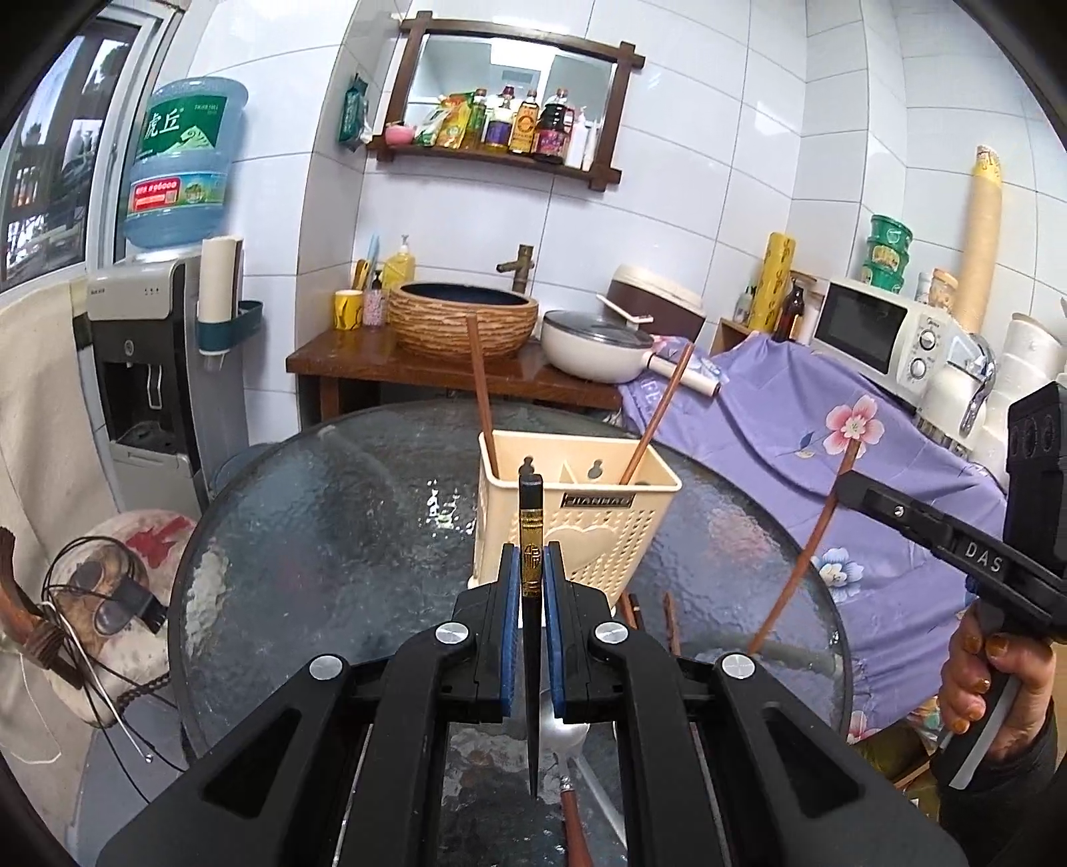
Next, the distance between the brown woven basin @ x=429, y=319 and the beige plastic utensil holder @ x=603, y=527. Approx. 71.7 cm
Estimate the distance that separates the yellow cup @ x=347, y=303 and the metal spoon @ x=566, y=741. Approx. 114.3 cm
